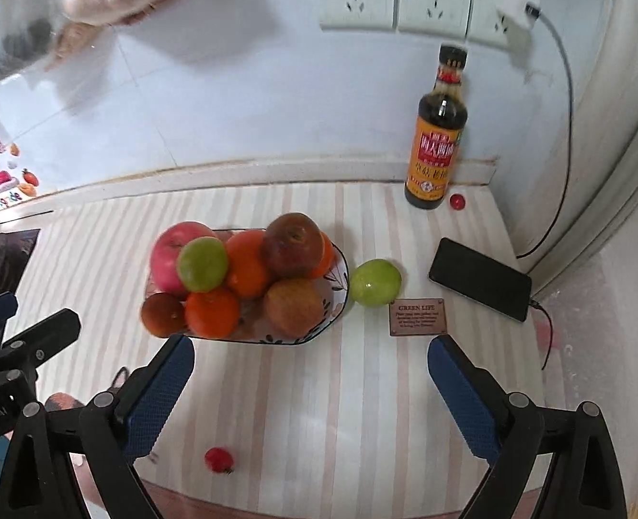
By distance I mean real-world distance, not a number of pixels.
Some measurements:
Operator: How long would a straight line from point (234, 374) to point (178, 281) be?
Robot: ~12.7 cm
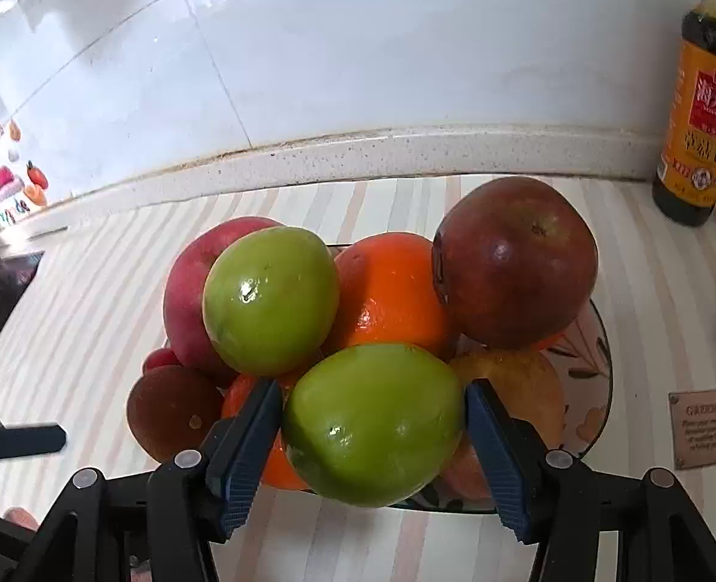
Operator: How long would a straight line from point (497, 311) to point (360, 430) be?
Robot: ~5.2 cm
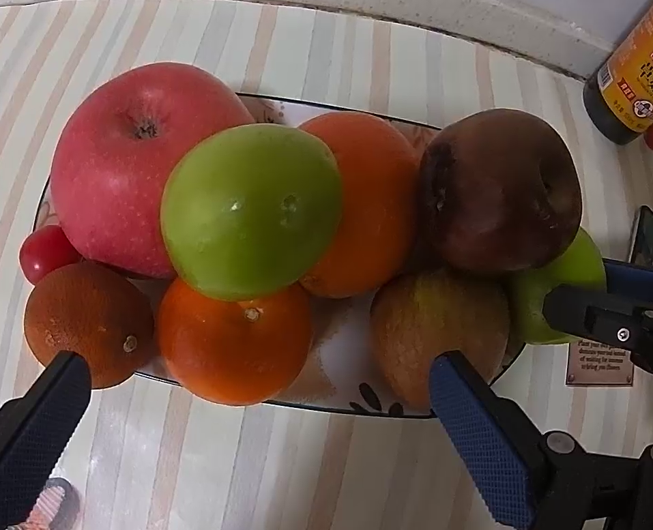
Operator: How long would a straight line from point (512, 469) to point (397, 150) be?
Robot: ~13.1 cm
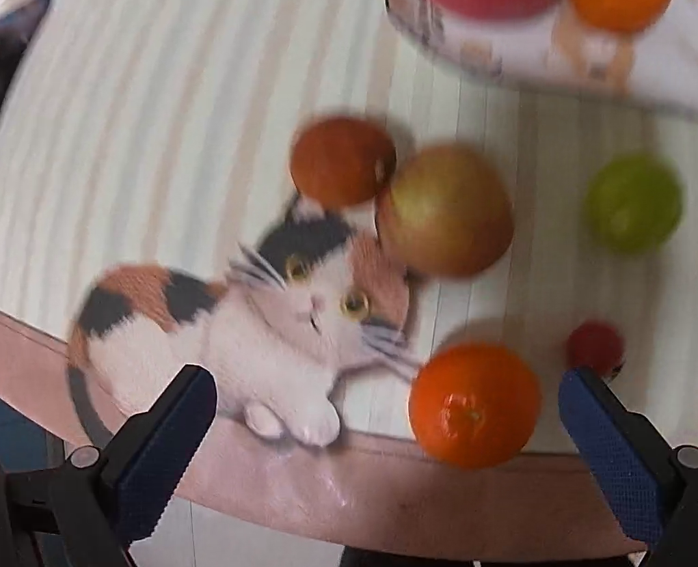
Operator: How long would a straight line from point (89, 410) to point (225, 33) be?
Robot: ~29.7 cm
